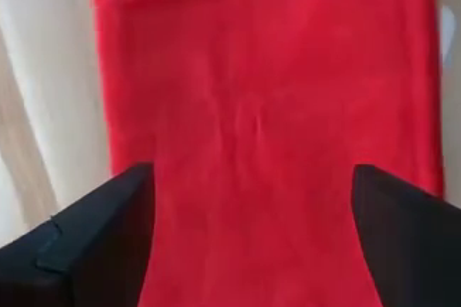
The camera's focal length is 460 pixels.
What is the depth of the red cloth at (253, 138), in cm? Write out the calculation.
Actual span: about 11.5 cm
Opposite edges: (112, 152), (438, 121)
Span in the image = sqrt((438 - 112)^2 + (152 - 121)^2) = 327 px
Distance = focal length * actual span / span in the image = 460 * 11.5 / 327 = 16.2 cm
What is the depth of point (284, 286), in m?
0.165
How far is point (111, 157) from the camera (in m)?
0.175
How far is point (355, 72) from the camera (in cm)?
15.3
